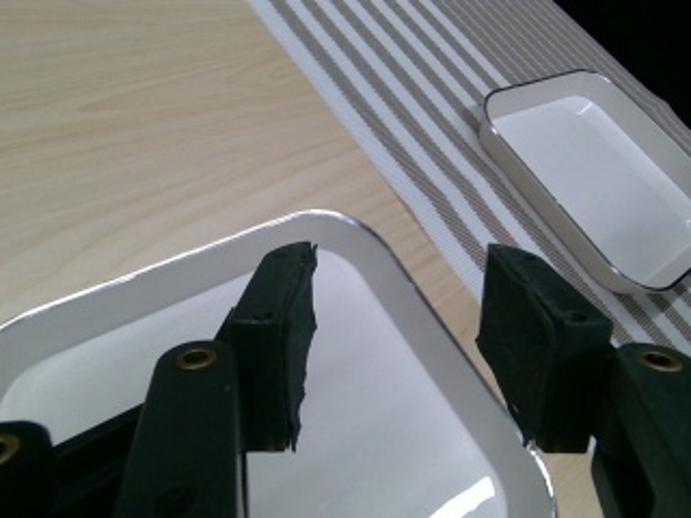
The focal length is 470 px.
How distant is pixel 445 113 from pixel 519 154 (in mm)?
54

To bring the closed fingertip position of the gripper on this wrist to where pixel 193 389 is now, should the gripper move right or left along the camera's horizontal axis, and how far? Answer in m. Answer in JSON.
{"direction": "left", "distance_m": 0.034}

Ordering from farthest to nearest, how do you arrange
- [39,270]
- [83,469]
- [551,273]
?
[39,270] > [551,273] > [83,469]

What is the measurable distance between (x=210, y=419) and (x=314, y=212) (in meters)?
0.135

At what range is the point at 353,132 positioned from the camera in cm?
26.1

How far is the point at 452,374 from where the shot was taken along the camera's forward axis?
182mm

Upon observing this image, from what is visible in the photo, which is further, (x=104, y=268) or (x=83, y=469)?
(x=104, y=268)

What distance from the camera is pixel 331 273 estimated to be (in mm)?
203

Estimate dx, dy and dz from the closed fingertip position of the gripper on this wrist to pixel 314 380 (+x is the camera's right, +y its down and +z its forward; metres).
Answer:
(-0.026, 0.040, 0.067)

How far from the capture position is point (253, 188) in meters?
0.223

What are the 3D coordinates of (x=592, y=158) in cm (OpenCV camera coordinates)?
(17.1, -7.0, 31.7)

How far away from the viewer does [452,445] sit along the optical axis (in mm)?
181

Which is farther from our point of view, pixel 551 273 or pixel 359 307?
pixel 359 307

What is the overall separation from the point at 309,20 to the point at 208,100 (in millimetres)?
108

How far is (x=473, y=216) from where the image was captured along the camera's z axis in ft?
0.829

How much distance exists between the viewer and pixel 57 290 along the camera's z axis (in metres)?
0.174

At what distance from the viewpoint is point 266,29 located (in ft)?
0.949

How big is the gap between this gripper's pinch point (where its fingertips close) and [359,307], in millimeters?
89

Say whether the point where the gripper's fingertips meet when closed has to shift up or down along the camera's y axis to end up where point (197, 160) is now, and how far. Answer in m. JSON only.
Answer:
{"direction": "up", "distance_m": 0.053}

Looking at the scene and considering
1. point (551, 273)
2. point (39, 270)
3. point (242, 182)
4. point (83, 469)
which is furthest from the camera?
point (242, 182)

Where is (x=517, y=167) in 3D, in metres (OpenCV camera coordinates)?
(0.100, -0.054, 0.269)

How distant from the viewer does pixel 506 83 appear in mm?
336

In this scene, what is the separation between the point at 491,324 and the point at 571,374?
2.4 cm

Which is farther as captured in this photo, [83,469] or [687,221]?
[687,221]

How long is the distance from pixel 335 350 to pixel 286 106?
14.3cm

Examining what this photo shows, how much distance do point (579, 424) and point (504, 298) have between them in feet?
0.083

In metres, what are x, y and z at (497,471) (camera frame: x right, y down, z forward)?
(0.058, 0.081, 0.176)
